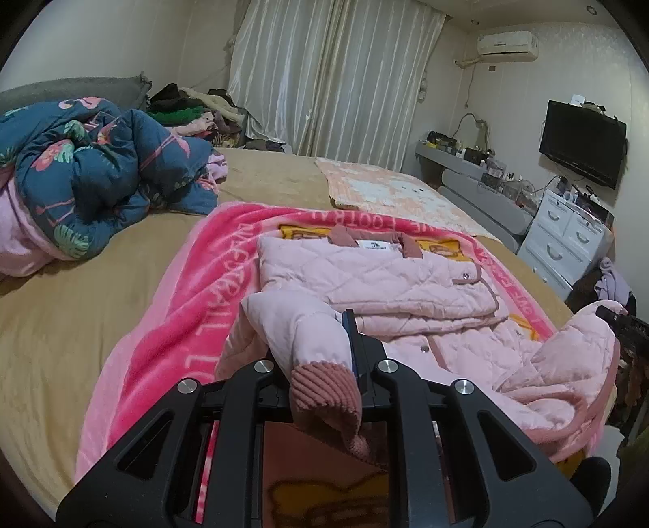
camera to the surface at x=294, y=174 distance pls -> about 115.1 cm
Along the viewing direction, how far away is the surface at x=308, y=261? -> about 41.1 cm
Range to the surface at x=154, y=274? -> about 42.0 cm
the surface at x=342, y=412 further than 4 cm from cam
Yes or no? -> yes
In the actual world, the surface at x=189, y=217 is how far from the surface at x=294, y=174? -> about 64.3 cm
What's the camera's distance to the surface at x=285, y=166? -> about 124.8 cm
